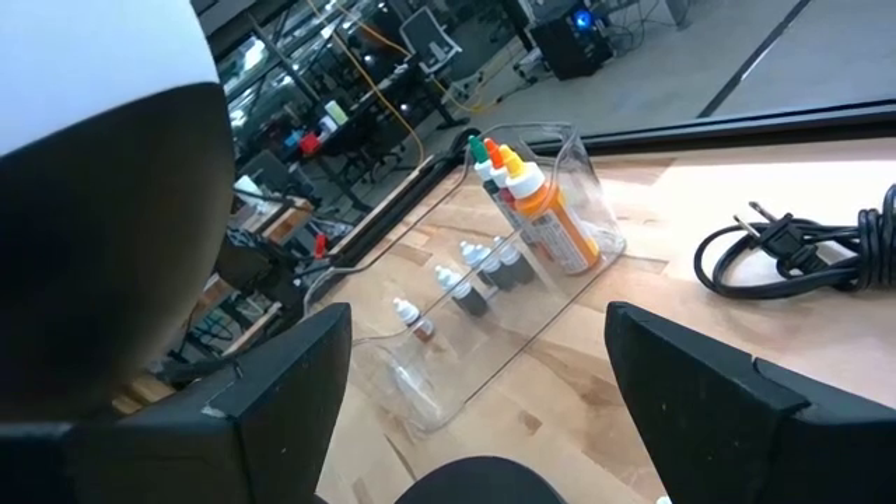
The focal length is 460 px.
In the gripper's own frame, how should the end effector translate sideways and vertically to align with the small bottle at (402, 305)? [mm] left 54, down 149
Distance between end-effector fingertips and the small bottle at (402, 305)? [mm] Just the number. 336
